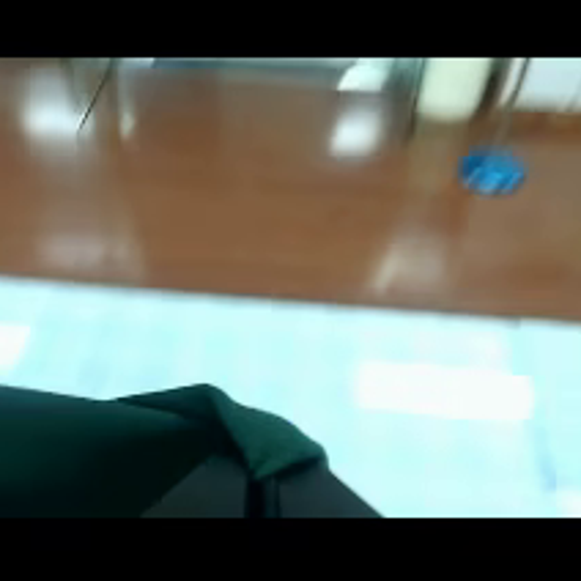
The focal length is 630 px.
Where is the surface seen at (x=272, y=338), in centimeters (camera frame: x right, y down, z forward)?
(-2.5, 6.6, 86.1)

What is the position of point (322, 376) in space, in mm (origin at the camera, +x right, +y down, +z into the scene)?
(41, 113, 820)

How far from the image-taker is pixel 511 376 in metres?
0.837

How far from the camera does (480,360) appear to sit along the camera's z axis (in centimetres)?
85.3

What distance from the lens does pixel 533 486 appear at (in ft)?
2.384

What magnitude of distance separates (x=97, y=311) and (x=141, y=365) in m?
0.122

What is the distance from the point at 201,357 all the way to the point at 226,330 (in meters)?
0.058

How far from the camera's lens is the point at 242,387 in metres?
0.801

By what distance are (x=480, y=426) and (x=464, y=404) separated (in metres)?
0.035

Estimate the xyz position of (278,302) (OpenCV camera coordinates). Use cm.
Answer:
(-1.8, 1.8, 91.0)

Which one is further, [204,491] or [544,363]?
[544,363]

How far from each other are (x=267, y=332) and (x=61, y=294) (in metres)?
0.308

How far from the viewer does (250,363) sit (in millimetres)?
830

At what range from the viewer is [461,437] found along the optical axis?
2.519 feet

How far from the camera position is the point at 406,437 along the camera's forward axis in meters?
0.763

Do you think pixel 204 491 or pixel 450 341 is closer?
pixel 204 491

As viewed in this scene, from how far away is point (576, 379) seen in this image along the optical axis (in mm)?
841

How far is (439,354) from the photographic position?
0.856 meters

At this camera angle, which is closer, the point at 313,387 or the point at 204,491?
the point at 204,491

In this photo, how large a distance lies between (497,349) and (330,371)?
0.233 m

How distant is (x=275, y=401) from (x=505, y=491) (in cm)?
28.6
